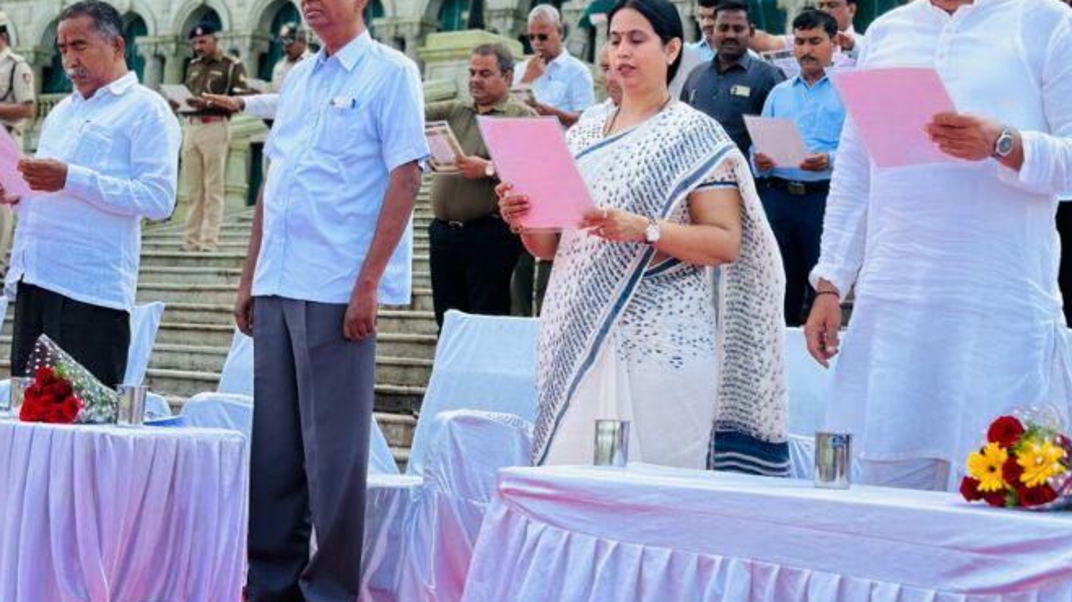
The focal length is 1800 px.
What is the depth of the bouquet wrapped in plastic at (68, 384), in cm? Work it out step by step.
Endpoints: (20, 402), (118, 402)
Actual size ≈ 29.4 cm
Apparent size = 118 - 20 = 98 px
Depth = focal length × actual size / apparent size = 1800 × 29.4 / 98 = 540.0 cm
